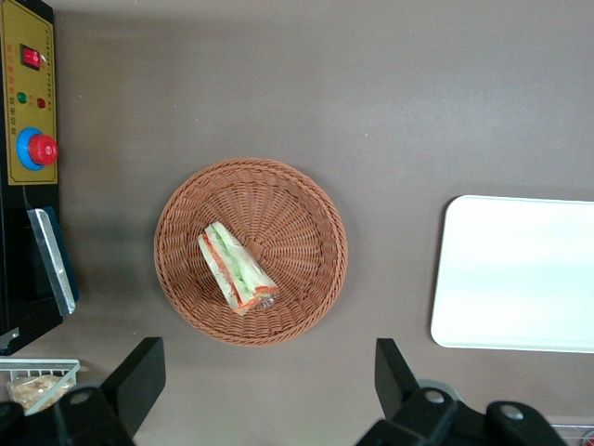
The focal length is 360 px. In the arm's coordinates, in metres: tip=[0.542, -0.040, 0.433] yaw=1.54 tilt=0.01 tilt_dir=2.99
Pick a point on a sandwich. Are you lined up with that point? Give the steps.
Sandwich: pixel (236, 268)
Spot straight below the gripper: (290, 220)
Gap right in the picture ~ -0.075 m
Gap up in the picture ~ -0.057 m
Picture right, in the arm's axes = (cos(yaw), sin(yaw)) = (cos(1.54), sin(1.54)) = (0.031, 1.000)
Picture up, in the arm's axes = (-sin(yaw), cos(yaw)) = (-1.000, 0.031)
Move = gap right * picture right + gap up * picture up = -0.075 * (0.031, 1.000) + (-0.057) * (-1.000, 0.031) = (0.055, -0.077) m
Target = tip + move = (0.542, -0.040) + (0.055, -0.077) = (0.597, -0.117) m
Distance to move = sqrt(0.055**2 + (-0.077)**2) = 0.095 m
Lined up (within 0.02 m)? 0.095 >= 0.02, so no
